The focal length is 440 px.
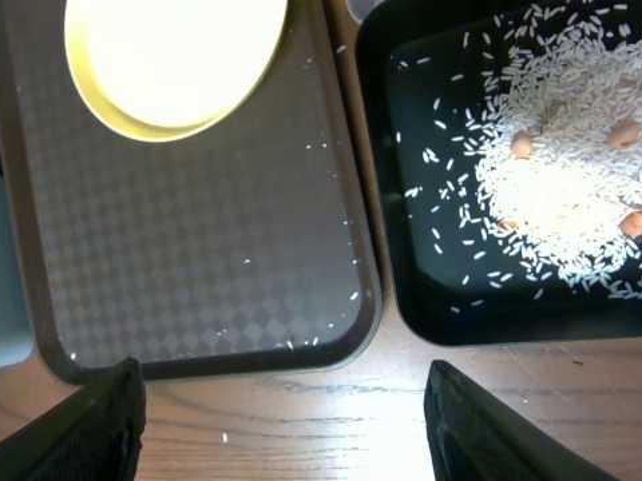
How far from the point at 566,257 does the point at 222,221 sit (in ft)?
0.694

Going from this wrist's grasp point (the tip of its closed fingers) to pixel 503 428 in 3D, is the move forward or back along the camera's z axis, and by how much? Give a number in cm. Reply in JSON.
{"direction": "back", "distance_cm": 2.5}

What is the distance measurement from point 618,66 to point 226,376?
28.8 centimetres

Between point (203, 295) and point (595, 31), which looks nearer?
point (595, 31)

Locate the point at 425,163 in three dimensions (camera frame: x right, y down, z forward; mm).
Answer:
(62, -46, 265)

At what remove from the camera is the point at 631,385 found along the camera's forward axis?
0.794ft

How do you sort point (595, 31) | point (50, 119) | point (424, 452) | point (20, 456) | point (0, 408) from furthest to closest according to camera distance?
1. point (0, 408)
2. point (50, 119)
3. point (424, 452)
4. point (595, 31)
5. point (20, 456)

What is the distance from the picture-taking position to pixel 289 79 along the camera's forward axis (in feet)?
0.939

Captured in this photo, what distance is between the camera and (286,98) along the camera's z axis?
28.7cm

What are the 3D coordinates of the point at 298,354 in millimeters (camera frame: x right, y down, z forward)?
(-16, 77, 292)

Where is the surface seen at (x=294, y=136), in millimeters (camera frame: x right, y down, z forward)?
(-18, -69, 287)

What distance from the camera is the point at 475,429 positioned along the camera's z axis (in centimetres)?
7.2

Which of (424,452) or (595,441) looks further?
(424,452)

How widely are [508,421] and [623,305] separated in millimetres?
210

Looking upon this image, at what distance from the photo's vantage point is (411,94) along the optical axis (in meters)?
0.266

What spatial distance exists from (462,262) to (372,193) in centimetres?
6.7

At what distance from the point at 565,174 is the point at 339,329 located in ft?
0.511

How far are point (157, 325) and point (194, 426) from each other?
0.270 ft

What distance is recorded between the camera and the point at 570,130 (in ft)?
0.789

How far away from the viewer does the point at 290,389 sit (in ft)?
0.976

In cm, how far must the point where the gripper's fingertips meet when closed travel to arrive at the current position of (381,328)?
19.0

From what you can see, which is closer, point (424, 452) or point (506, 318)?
point (506, 318)

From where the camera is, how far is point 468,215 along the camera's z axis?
25.9 cm

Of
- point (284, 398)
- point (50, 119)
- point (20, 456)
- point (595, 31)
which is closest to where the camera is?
point (20, 456)

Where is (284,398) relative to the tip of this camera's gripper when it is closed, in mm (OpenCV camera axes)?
(-17, 75, 205)

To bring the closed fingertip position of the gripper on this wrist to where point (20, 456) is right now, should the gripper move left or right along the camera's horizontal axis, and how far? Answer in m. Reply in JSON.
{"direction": "left", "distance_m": 0.032}

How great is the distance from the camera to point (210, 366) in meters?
0.313
